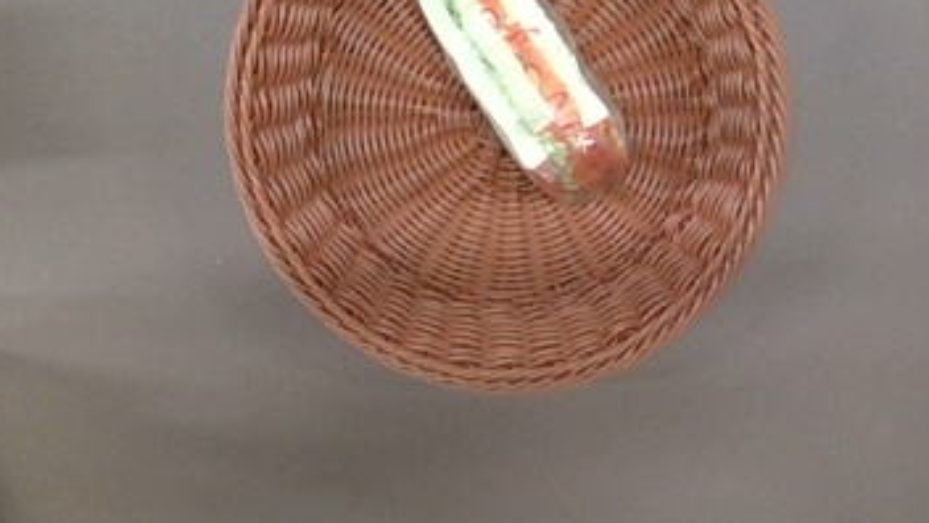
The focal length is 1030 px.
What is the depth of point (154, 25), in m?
0.57
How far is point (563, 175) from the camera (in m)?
0.47
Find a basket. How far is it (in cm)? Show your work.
Position in the image: (384, 194)
Opposite edges: (228, 105), (787, 105)
Span in pixels = 787 - 228 = 559 px
Physical span ≈ 29.0 cm
Depth = focal length · physical span / span in pixels = 1030 · 29.0 / 559 = 53.4 cm
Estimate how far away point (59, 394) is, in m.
0.63
